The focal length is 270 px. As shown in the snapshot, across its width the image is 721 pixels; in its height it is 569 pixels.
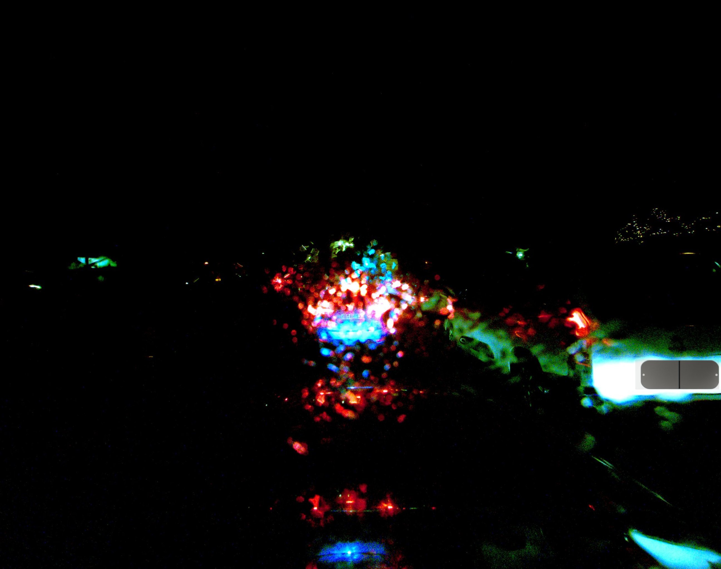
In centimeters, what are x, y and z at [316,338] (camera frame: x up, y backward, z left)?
(-113, -557, 101)

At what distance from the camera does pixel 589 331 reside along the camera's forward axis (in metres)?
2.54

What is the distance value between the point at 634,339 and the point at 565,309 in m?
0.58

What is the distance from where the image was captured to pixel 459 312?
18.1 ft

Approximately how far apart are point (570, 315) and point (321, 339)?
4.20m

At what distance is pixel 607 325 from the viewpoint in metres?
2.51

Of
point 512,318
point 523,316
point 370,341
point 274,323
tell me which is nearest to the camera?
point 523,316

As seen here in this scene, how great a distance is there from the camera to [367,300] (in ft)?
18.3

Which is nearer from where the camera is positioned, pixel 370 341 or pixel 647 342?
pixel 647 342

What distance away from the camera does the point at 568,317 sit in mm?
2591

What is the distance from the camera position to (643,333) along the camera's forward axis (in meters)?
2.45

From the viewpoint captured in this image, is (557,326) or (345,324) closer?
(557,326)

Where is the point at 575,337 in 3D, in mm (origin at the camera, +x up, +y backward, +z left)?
(-515, -2549, -1984)

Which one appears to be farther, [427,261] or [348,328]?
[427,261]

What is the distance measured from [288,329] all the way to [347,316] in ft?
15.2

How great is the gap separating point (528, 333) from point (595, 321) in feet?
2.23

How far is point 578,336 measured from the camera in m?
2.53

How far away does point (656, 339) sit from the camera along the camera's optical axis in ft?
8.05

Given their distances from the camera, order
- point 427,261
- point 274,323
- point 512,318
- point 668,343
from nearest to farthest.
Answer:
point 668,343 < point 512,318 < point 274,323 < point 427,261

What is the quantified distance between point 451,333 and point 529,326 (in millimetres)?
3010

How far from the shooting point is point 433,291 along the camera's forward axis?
1068 centimetres

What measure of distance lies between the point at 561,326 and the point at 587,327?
20 cm

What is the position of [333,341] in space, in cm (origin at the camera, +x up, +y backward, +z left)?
(-119, -553, 67)
